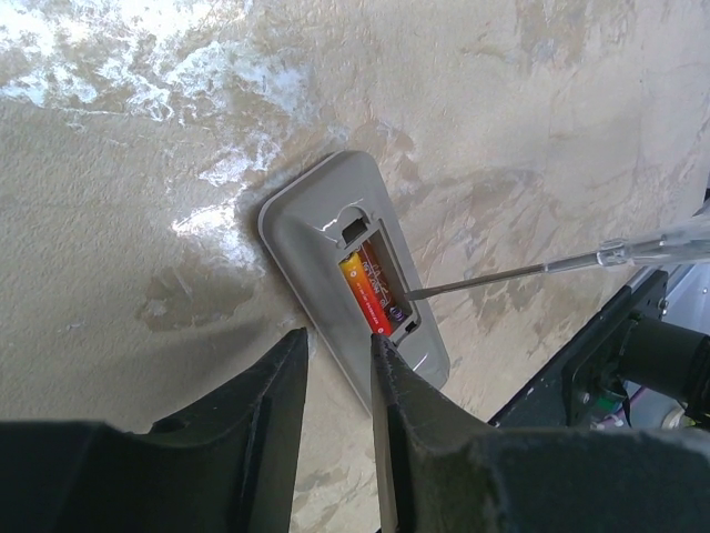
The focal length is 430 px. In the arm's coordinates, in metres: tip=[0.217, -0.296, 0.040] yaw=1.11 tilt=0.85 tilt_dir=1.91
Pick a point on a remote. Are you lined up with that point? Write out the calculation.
Remote: at (323, 211)
Going straight down, the gripper lands at: (311, 326)
Offset right in the picture: about 0.001 m
Offset up in the picture: about 0.043 m
Picture right, in the arm's axes = (cos(yaw), sin(yaw)) = (cos(1.11), sin(1.11)) = (0.445, 0.896)
Picture up, in the arm's axes = (-sin(yaw), cos(yaw)) = (-0.896, 0.445)
Move = offset right * picture right + offset up * picture up = 0.001 * (0.445, 0.896) + 0.043 * (-0.896, 0.445) = (-0.038, 0.020) m
Goal = tip + move = (0.217, -0.296) + (-0.038, 0.020) = (0.179, -0.276) m
Length of the move = sqrt((-0.038)^2 + 0.020^2) = 0.043 m
Lined up (within 0.02 m)? 0.043 >= 0.02, so no
